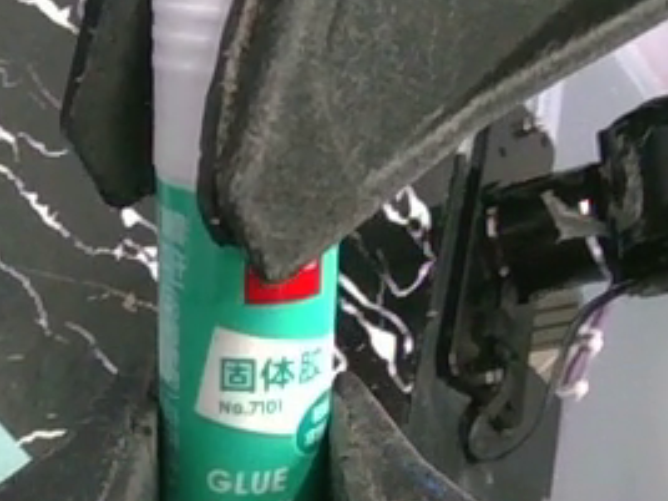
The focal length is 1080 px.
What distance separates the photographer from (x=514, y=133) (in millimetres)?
641

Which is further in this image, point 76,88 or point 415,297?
point 415,297

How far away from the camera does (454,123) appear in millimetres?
108

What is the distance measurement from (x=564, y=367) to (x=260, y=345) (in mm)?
536

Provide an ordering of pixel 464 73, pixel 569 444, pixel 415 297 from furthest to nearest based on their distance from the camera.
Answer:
1. pixel 569 444
2. pixel 415 297
3. pixel 464 73

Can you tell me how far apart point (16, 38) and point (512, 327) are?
0.315 m

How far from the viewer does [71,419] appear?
1.149 feet

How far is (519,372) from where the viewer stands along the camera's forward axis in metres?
0.576

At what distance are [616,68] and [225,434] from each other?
0.741 meters

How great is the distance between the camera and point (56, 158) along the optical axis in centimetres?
36.9

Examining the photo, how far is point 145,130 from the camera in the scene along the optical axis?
0.116 meters

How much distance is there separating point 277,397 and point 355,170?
0.028 metres

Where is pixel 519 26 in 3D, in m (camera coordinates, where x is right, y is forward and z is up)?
(0.019, 0.111, 0.023)

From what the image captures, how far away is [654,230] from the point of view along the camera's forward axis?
1.667 ft

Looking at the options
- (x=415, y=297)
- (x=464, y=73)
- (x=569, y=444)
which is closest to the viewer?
(x=464, y=73)

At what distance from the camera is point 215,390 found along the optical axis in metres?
0.115

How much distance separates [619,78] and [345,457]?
73.9 cm

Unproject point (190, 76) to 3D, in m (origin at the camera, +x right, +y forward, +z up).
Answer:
(-0.014, 0.104, 0.017)

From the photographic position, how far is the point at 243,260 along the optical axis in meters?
0.111

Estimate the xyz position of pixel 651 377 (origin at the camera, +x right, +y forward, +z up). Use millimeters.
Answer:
(212, 740, -85)

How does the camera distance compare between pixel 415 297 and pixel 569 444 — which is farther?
pixel 569 444

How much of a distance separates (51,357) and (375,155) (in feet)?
0.877
